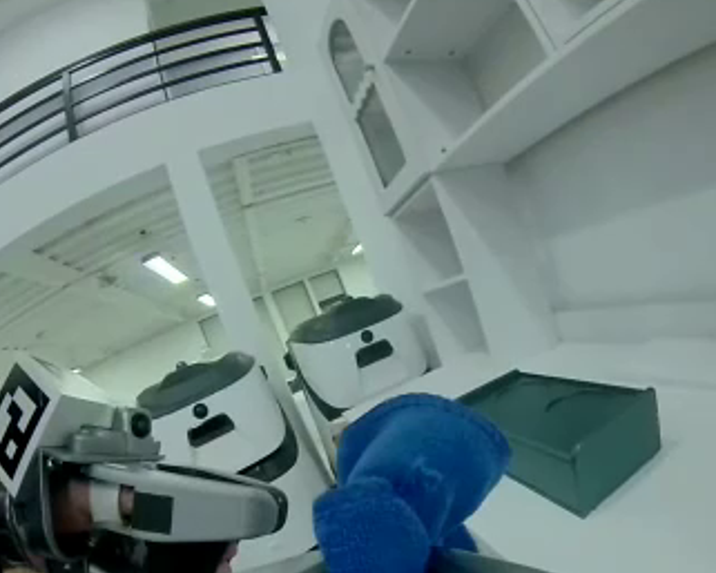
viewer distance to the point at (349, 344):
133 centimetres
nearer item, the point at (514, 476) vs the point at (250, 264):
the point at (514, 476)
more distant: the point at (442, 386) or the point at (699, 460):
the point at (442, 386)
